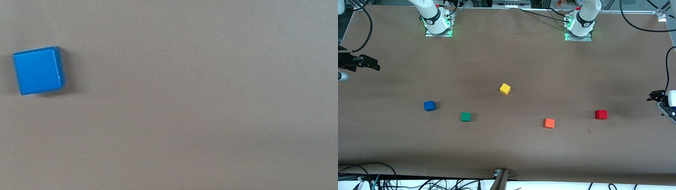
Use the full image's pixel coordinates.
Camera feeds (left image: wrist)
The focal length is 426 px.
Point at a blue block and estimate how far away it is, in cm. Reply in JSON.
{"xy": [39, 71], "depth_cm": 49.4}
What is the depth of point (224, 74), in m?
0.543
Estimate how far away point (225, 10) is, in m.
0.522
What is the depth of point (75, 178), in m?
0.580
